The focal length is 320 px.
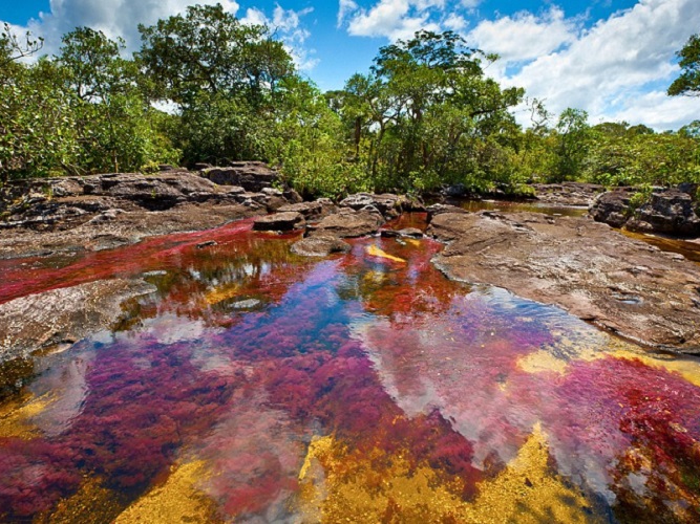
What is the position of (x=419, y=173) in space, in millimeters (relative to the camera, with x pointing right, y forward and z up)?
(5248, 24404, 6718)

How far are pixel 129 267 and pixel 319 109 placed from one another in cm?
1888

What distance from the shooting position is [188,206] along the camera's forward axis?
47.7ft

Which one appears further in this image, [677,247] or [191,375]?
[677,247]

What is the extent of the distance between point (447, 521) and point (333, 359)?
2.45 meters

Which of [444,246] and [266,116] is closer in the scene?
[444,246]

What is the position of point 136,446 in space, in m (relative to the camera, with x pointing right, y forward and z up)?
(-2.12, 3.24, -1.84)

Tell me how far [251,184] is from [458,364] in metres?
16.2

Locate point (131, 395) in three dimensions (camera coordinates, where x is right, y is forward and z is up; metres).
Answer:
(-2.63, 3.93, -1.61)

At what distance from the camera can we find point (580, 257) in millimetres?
8463

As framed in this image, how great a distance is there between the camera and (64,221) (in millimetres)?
10997

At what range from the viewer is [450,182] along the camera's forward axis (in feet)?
87.9

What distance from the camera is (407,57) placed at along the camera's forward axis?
2862 cm

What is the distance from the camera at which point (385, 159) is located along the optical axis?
25798 mm

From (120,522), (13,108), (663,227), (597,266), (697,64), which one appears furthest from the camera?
(697,64)

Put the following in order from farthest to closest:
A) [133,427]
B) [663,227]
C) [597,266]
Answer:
[663,227], [597,266], [133,427]

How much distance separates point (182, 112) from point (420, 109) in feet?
64.6

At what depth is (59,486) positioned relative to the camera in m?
2.81

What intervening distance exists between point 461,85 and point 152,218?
23.7 metres

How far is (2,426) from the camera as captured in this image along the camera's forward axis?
11.2 ft

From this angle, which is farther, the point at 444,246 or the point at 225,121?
the point at 225,121

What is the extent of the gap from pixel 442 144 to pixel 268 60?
17.9 meters

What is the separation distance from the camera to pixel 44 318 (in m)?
5.14
